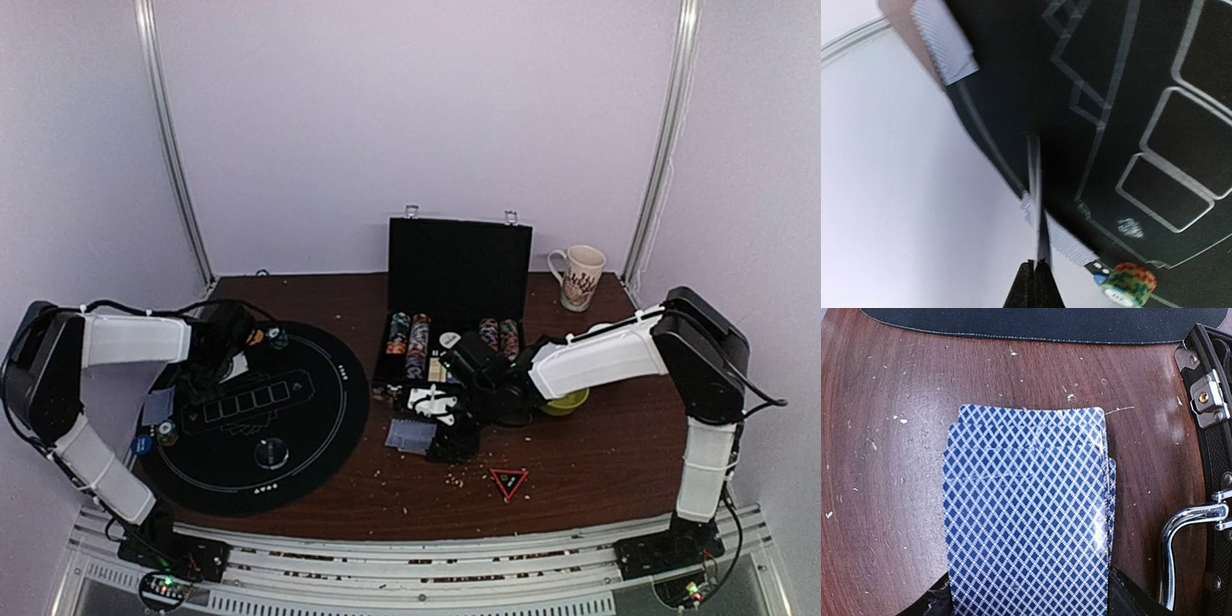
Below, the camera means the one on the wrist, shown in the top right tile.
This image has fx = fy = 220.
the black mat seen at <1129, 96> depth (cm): 7.9
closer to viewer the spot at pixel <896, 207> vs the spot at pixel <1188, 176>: spot at pixel <1188, 176>
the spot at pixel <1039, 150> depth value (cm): 14.1
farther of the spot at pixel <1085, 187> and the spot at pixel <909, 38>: spot at pixel <909, 38>
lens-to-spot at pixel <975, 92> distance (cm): 16.6
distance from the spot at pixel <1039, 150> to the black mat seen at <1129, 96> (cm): 7.3
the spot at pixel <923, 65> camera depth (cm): 22.4
